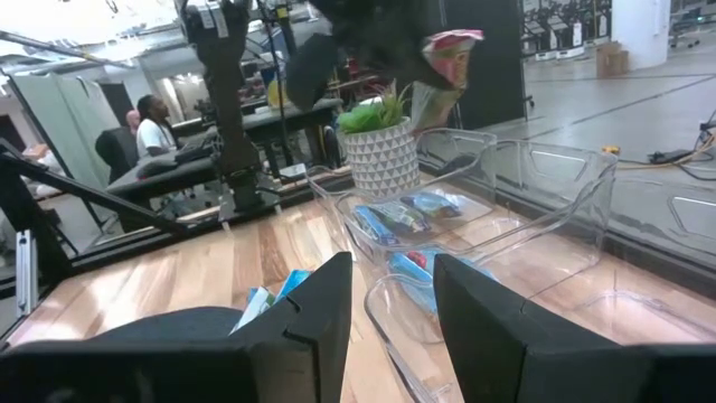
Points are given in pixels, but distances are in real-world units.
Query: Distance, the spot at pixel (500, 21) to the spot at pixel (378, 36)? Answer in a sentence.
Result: The distance is about 195.4 inches.
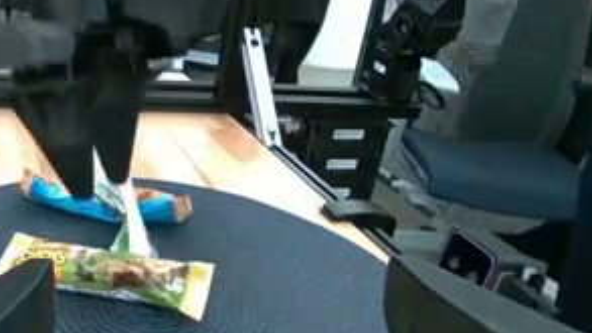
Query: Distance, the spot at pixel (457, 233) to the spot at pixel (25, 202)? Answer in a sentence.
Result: The distance is about 12.6 inches.
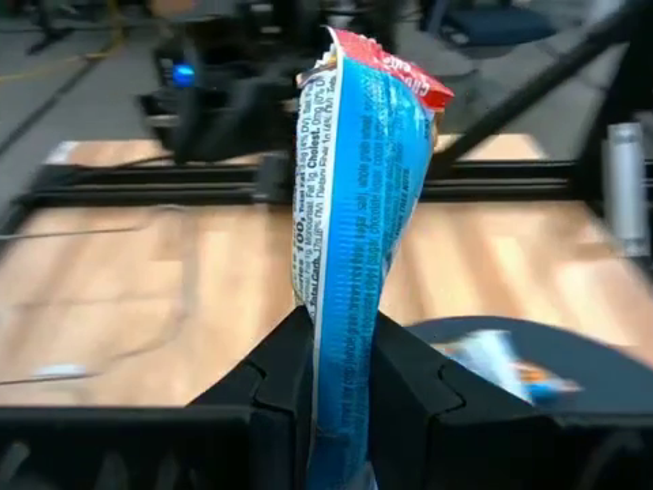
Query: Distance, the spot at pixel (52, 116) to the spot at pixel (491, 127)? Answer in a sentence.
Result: The distance is about 125.5 inches.
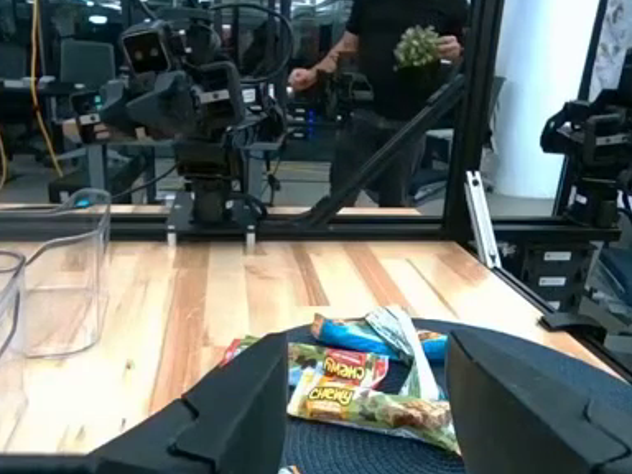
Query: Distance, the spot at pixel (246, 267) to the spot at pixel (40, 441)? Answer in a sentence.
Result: The distance is about 13.5 inches.
